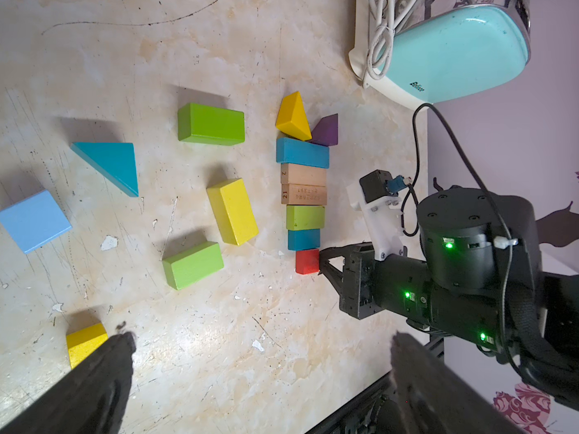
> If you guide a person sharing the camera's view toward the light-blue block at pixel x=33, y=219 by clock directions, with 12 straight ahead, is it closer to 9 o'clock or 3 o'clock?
9 o'clock.
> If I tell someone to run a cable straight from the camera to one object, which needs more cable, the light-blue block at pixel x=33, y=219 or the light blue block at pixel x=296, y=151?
The light blue block.
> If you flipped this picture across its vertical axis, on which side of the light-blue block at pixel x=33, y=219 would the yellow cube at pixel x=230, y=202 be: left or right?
Left.
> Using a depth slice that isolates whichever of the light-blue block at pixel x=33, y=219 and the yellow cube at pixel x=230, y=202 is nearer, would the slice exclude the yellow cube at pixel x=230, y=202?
Yes.
